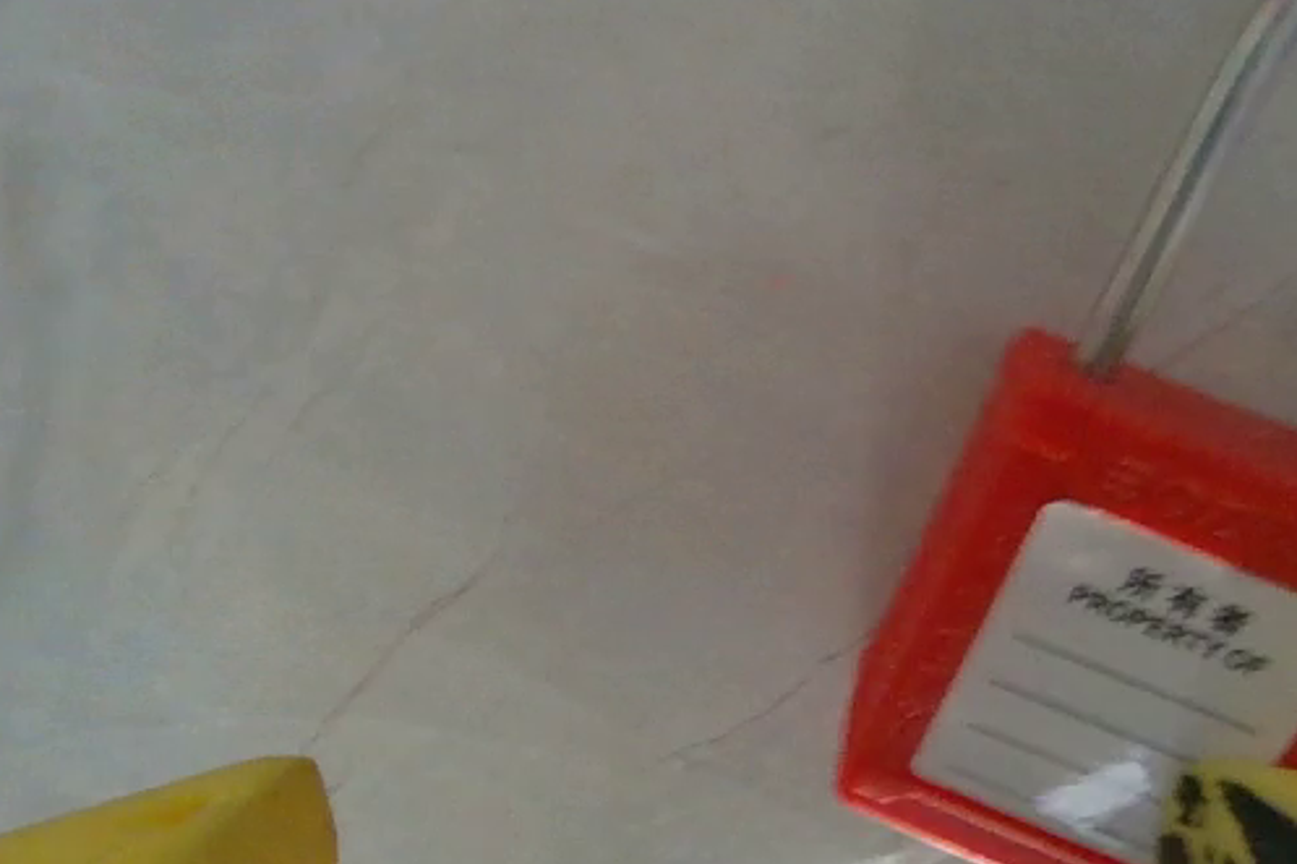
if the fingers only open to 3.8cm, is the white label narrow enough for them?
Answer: yep
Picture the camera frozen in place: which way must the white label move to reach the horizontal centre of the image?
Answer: left
